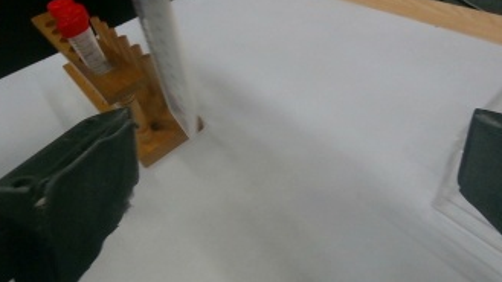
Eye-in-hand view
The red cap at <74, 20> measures 25 mm across.
